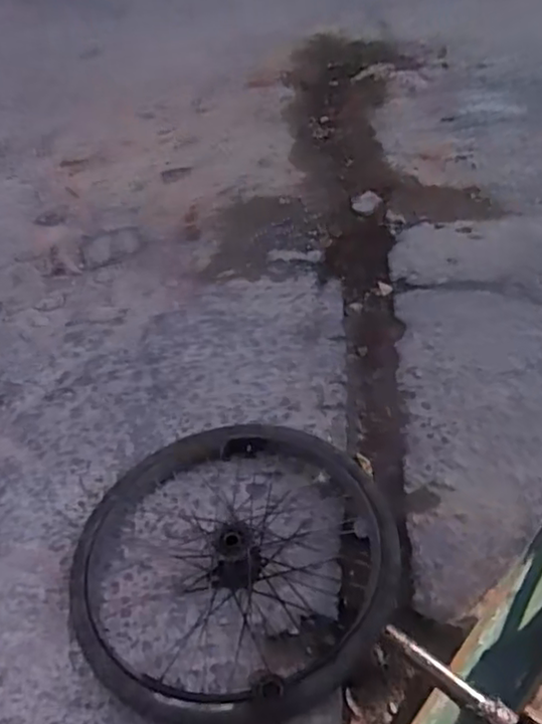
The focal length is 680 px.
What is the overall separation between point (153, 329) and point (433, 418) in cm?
80.8

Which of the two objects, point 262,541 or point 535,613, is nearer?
point 535,613

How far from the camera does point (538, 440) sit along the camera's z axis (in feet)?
5.111

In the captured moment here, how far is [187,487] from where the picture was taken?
1541 millimetres

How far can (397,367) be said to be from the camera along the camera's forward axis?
5.831 ft

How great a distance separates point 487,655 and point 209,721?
1.552 ft

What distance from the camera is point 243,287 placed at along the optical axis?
206.4 cm

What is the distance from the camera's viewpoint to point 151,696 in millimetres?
1157

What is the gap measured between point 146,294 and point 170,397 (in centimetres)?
39.7

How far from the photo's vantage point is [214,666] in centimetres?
125.8

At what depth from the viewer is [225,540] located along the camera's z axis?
133.2 cm

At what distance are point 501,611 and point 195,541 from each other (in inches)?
25.17

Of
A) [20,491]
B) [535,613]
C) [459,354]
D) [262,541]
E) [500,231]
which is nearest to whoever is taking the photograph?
[535,613]

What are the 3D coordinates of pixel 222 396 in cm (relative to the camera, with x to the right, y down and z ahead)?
(-12.0, 9.4, 175.8)

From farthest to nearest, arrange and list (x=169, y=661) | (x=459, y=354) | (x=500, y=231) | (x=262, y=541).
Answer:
(x=500, y=231) → (x=459, y=354) → (x=262, y=541) → (x=169, y=661)

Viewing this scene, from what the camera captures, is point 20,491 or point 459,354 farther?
point 459,354

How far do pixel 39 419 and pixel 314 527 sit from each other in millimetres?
761

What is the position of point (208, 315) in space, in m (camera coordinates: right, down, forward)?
(-0.173, -0.129, 1.964)

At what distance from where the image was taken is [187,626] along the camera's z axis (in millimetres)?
1323

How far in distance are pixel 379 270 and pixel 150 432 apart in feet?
2.883

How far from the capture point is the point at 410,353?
5.963ft

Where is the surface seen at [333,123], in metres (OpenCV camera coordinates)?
(0.252, -0.929, 2.684)

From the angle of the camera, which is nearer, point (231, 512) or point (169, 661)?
point (169, 661)
